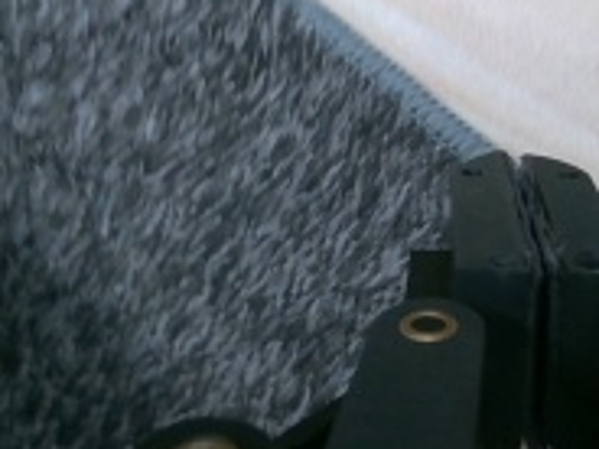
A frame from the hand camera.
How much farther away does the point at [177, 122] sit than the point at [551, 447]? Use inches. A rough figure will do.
2 inches
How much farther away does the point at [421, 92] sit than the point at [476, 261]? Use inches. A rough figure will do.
2 inches
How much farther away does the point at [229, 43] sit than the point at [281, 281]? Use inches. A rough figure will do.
1 inch
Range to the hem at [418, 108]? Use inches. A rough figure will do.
4 inches
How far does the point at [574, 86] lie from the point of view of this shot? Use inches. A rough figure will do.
5 inches
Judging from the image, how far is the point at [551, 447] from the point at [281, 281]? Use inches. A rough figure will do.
2 inches
